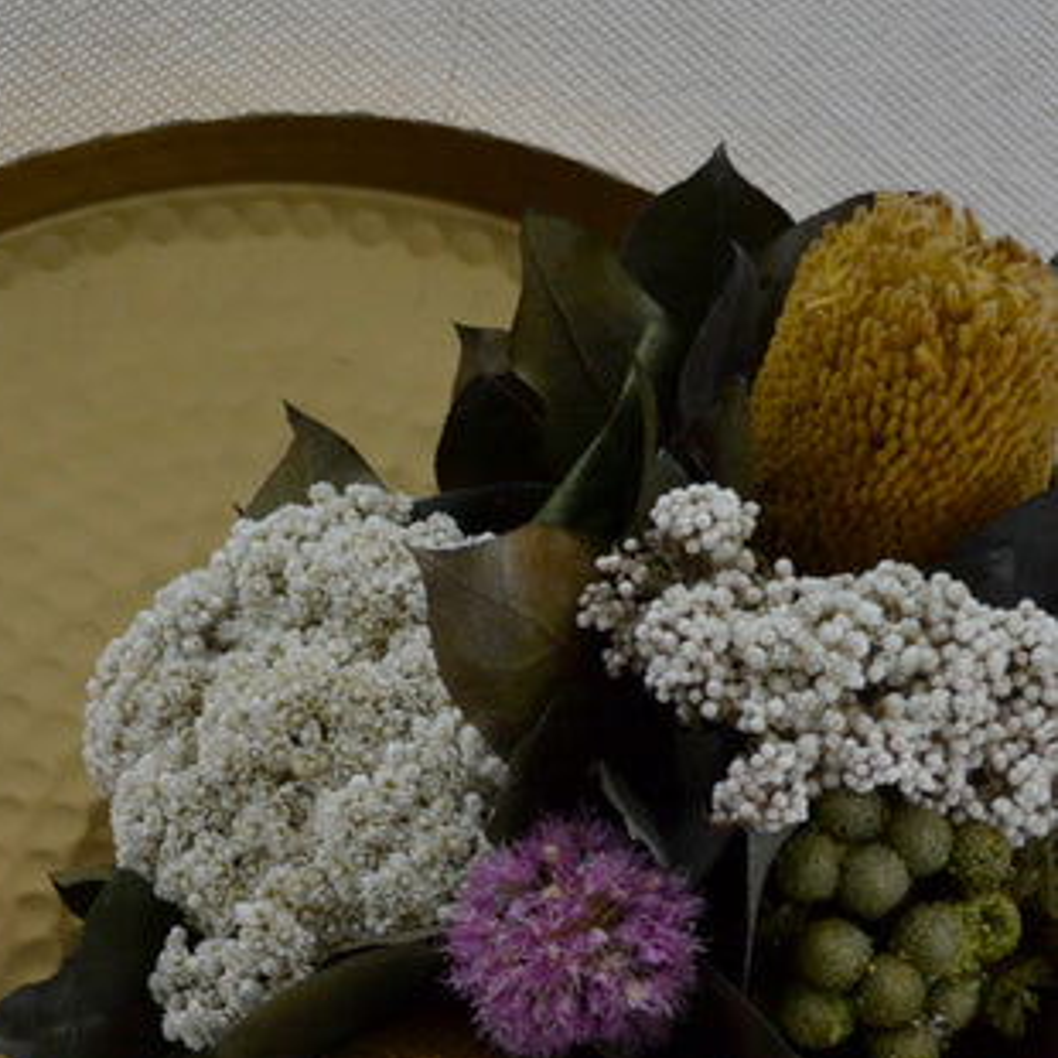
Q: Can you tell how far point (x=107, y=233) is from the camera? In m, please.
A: 0.780
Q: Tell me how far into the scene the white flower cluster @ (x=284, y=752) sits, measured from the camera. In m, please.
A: 0.610
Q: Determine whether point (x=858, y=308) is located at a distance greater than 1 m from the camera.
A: no
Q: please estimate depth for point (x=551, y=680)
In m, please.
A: 0.573
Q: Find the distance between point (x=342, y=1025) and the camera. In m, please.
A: 0.586
